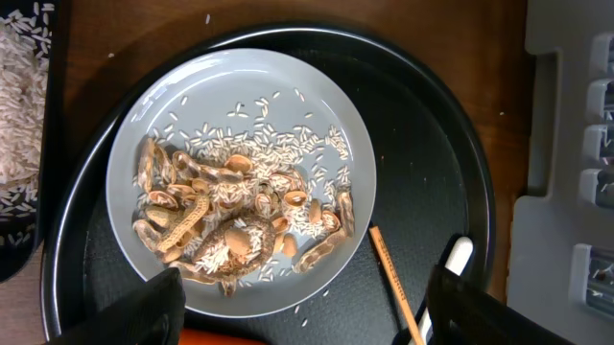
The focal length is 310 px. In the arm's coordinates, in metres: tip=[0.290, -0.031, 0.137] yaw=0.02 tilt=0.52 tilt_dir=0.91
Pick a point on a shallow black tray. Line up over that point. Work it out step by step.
Shallow black tray: at (434, 200)
Spot straight below the gripper: (250, 220)
Gap right in the image ~ 0.181 m
Gap up in the image ~ -0.002 m
Image right, in the arm's axes = (cos(yaw), sin(yaw)) = (cos(0.02), sin(0.02)) = (1.000, 0.020)
Image up, in the arm's axes = (-sin(yaw), cos(yaw)) = (-0.020, 1.000)
Move = gap right * image right + gap up * image up = 0.181 * (1.000, 0.020) + (-0.002) * (-0.020, 1.000) = (0.181, 0.002) m
Target = tip + move = (0.290, -0.031) + (0.181, 0.002) = (0.471, -0.029) m
Distance to move = sqrt(0.181**2 + 0.002**2) = 0.181 m
Already lined up (within 0.02 m)? 0.181 >= 0.02, so no
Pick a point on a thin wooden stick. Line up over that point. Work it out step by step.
Thin wooden stick: at (380, 245)
Spot straight below the gripper: (250, 220)
Gap right in the image ~ 0.120 m
Gap up in the image ~ -0.038 m
Image right, in the arm's axes = (cos(yaw), sin(yaw)) = (cos(0.02), sin(0.02)) = (1.000, 0.020)
Image up, in the arm's axes = (-sin(yaw), cos(yaw)) = (-0.020, 1.000)
Move = gap right * image right + gap up * image up = 0.120 * (1.000, 0.020) + (-0.038) * (-0.020, 1.000) = (0.121, -0.036) m
Target = tip + move = (0.290, -0.031) + (0.121, -0.036) = (0.411, -0.067) m
Distance to move = sqrt(0.121**2 + (-0.036)**2) = 0.126 m
Already lined up (within 0.02 m)? 0.126 >= 0.02, so no
